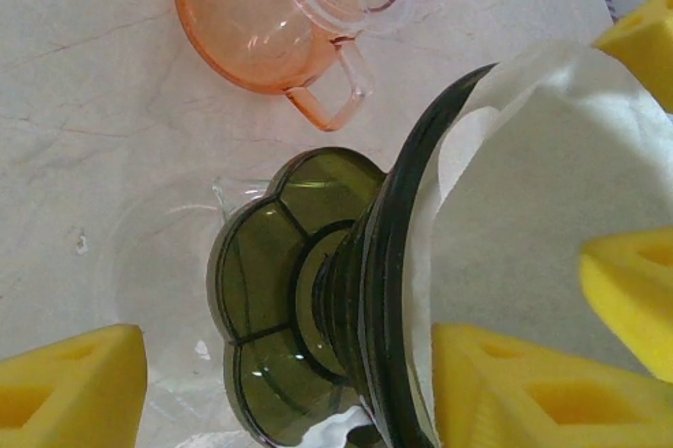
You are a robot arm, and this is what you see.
After mirroring the image left-to-right, which would appear higher, the white coffee filter @ (561, 204) or the dark green dripper @ (289, 298)? The white coffee filter.
To get the white coffee filter @ (561, 204) sliding toward the dark green dripper @ (289, 298), which side of it do I hit, right or left, camera view? Right.
From the camera's view, would pushing the orange cup @ (248, 12) on its right side make it slide toward the white coffee filter @ (561, 204)? No.
If y counts upward from the bottom of the image, does max(y of the white coffee filter @ (561, 204), y of the orange cup @ (248, 12)) equal the y of the white coffee filter @ (561, 204)? No.
